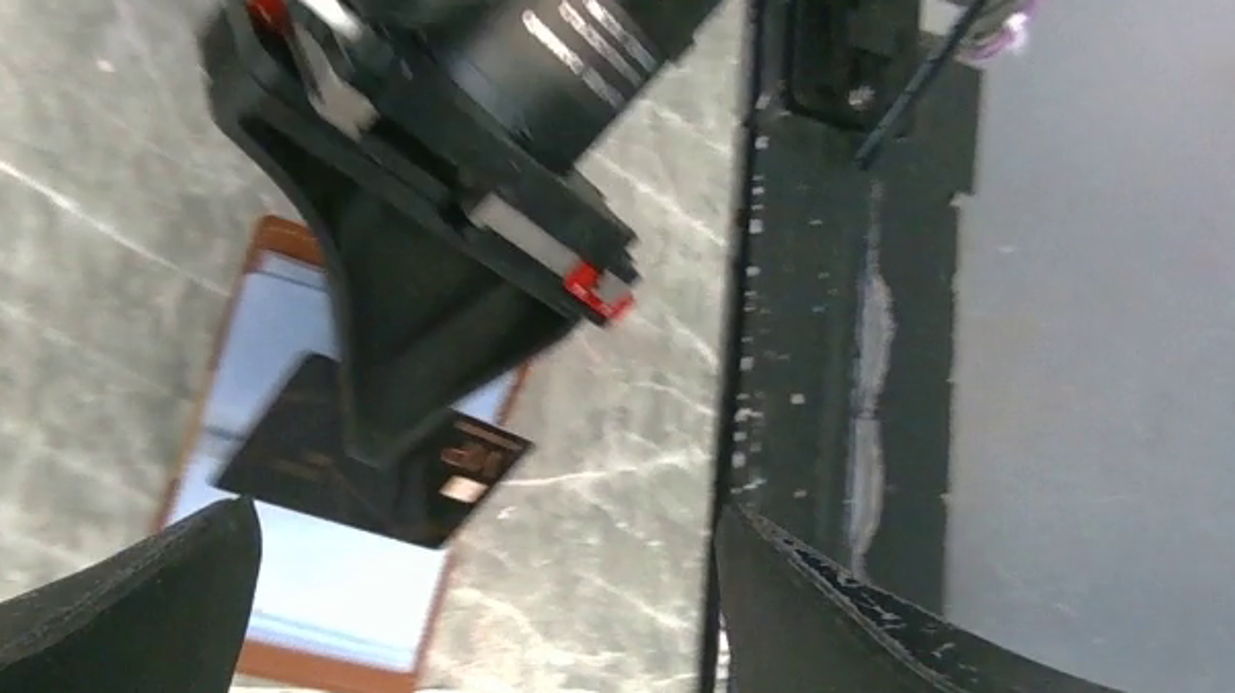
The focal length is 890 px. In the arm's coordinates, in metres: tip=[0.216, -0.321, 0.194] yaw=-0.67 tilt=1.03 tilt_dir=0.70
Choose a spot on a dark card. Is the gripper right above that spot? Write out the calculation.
Dark card: at (413, 499)
Going straight down, the gripper lands at: (369, 519)
Gap right in the picture ~ 0.014 m
Gap up in the picture ~ 0.007 m
Picture right, in the arm's axes = (cos(yaw), sin(yaw)) = (cos(-0.67), sin(-0.67)) = (0.784, -0.621)
Picture up, in the arm's axes = (-sin(yaw), cos(yaw)) = (0.621, 0.784)
Move = gap right * picture right + gap up * picture up = 0.014 * (0.784, -0.621) + 0.007 * (0.621, 0.784) = (0.015, -0.003) m
Goal = tip + move = (0.216, -0.321) + (0.015, -0.003) = (0.231, -0.324) m
Distance to move = sqrt(0.015**2 + (-0.003)**2) = 0.015 m
Lined up (within 0.02 m)? 0.015 < 0.02, so yes
